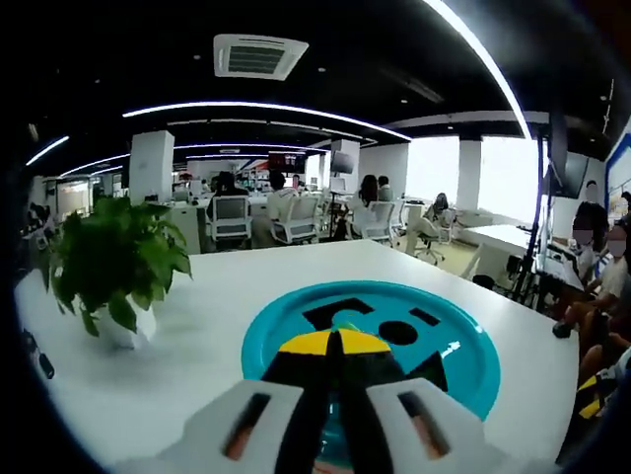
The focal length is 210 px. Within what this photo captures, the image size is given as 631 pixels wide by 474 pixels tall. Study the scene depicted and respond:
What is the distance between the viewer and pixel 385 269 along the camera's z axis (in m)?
0.776

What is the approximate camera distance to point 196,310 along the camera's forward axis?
0.428 metres

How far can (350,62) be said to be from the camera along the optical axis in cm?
202.8

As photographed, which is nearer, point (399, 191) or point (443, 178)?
point (443, 178)

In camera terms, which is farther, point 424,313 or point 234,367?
point 234,367

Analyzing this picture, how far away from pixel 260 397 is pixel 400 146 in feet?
19.931

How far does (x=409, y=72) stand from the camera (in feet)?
6.818

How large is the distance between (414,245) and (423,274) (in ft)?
7.728

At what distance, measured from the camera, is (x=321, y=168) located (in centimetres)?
574.2

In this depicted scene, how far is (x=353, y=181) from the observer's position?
556.3cm

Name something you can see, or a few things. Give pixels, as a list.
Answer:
- potted green plant (112,265)

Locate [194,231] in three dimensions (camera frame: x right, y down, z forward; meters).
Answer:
(-1.843, -0.114, 2.389)

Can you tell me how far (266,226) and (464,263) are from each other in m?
3.183

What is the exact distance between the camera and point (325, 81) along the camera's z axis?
2616mm

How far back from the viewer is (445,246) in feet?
12.542

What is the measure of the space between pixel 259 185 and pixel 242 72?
3.172m

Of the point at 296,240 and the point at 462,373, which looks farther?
the point at 296,240

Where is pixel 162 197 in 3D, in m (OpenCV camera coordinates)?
(-3.654, -0.933, 3.341)
